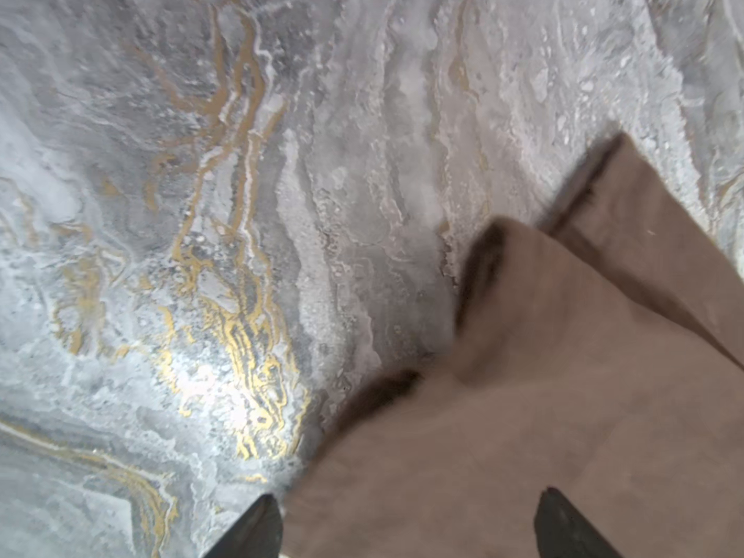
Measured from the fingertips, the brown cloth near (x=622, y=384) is 13.1 cm away.
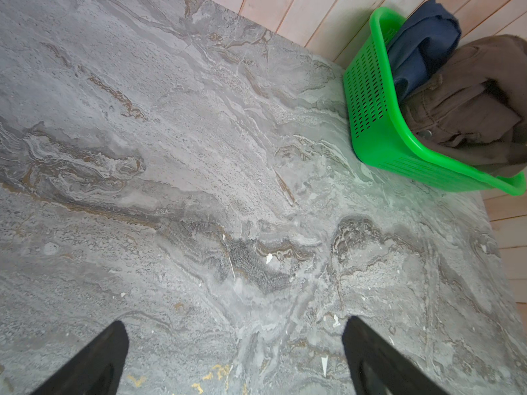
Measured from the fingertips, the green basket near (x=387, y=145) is 35.8 cm away.
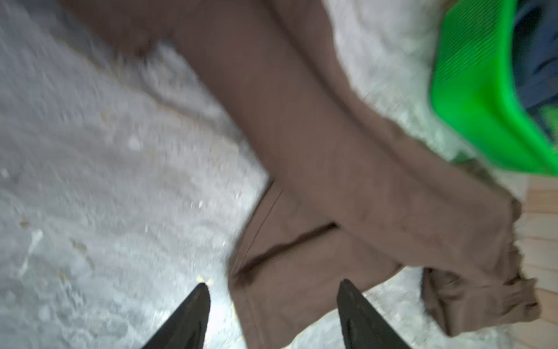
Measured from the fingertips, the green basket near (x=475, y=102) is 36.9 cm away.
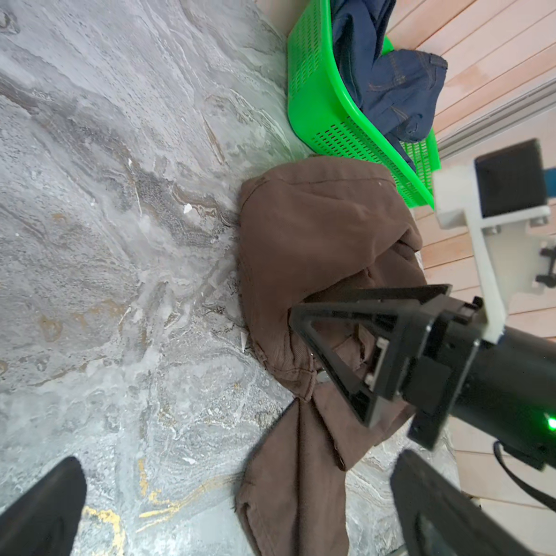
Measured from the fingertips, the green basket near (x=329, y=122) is 43.6 cm away.
